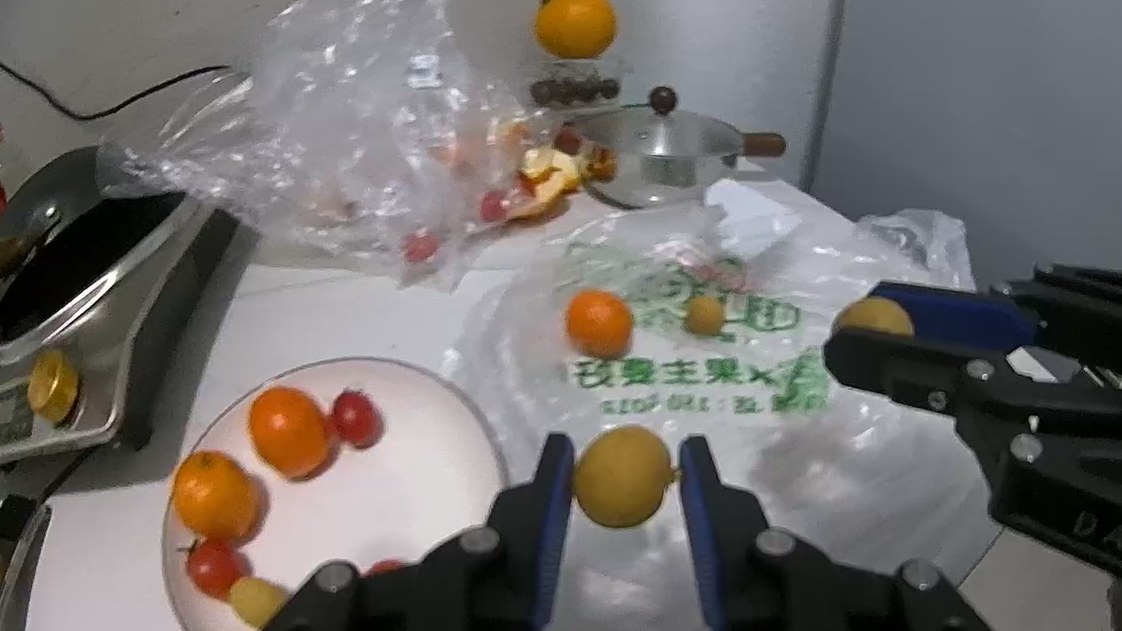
To guide a person at the camera from the large orange at pixel <290, 431> to the small yellow fruit at pixel <874, 313>, do I say go left or right?
right
From the camera's view, which way should the small yellow fruit at pixel <874, 313> not be slid if it is meant to get closer to the round yellow fruit at pixel <624, 474> sideways: right or left?
right
If the large orange at pixel <290, 431> were pushed straight away from the round yellow fruit at pixel <624, 474>, which way would it move from the camera's view, left or right?
left
Cropping away the lower part of the picture bit by bit, which of the large orange at pixel <290, 431> or the small yellow fruit at pixel <874, 313> is the last to remain?
the small yellow fruit
